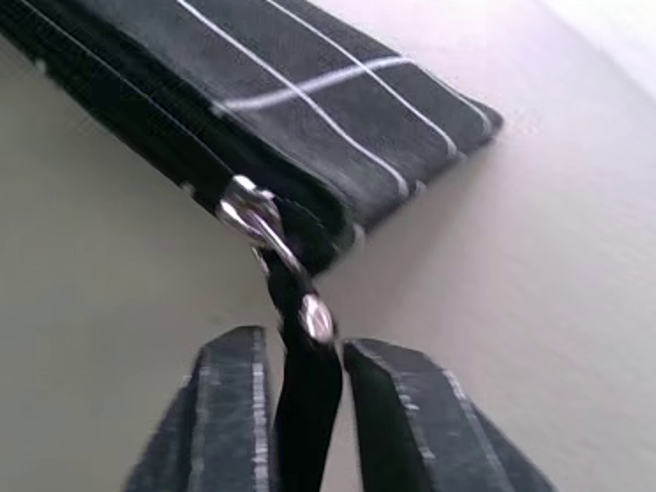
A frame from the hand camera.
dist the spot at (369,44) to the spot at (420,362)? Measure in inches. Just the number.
4.3
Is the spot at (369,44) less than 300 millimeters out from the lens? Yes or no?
yes
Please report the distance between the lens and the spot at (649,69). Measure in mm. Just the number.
230
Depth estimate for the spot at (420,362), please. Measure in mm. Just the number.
83
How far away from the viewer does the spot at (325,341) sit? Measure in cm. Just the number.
9.0
